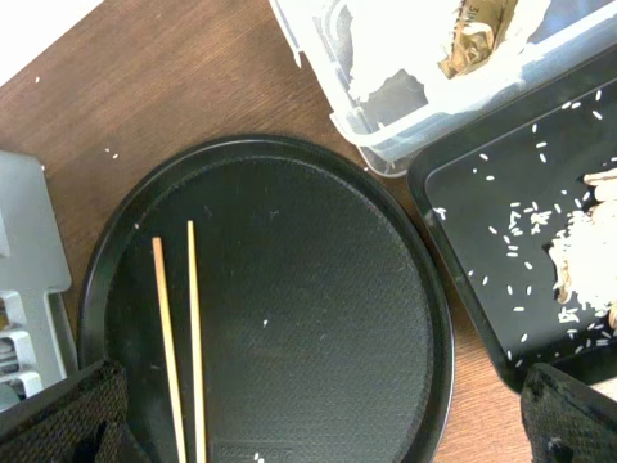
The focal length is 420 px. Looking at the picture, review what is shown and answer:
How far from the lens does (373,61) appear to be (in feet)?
1.113

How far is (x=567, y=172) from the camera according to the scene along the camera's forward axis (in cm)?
29.6

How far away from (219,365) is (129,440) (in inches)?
5.04

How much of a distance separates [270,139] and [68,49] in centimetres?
30.4

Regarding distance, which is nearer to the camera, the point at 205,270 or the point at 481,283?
the point at 481,283

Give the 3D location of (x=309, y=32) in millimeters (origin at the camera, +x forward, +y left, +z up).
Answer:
(278, -1, 133)

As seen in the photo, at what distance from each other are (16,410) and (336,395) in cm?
30.6

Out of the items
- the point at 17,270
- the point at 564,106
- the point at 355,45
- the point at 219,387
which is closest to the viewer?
the point at 564,106

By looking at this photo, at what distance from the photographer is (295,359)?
1.186 ft

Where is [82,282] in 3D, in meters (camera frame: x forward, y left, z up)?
(0.432, 0.230, -0.052)

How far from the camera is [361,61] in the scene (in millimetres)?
344

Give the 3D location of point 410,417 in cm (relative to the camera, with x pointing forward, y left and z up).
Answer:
(32.5, -8.1, -14.6)

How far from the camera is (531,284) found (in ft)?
0.985

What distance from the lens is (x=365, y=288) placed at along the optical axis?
34.4cm

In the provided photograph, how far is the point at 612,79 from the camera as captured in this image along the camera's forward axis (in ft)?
0.948

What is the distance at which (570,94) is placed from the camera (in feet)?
0.974

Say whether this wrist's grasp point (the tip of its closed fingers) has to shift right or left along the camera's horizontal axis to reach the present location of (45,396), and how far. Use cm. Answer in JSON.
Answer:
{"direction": "left", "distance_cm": 4.9}

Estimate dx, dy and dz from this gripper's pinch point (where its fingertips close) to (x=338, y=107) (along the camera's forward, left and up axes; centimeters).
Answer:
(16.0, -1.6, 11.1)

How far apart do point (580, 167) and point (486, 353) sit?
0.152 meters

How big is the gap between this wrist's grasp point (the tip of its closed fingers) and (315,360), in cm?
27.1

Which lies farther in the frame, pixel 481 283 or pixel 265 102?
pixel 265 102

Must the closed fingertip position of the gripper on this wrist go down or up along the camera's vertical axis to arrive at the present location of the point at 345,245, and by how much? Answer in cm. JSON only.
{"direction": "up", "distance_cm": 2.3}

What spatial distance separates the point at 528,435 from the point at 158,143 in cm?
42.2

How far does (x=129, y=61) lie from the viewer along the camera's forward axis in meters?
0.457

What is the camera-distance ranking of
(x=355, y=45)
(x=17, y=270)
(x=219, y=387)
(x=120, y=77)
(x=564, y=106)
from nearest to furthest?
(x=564, y=106) → (x=355, y=45) → (x=219, y=387) → (x=17, y=270) → (x=120, y=77)

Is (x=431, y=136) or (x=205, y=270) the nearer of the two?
(x=431, y=136)

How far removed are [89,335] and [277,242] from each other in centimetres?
22.6
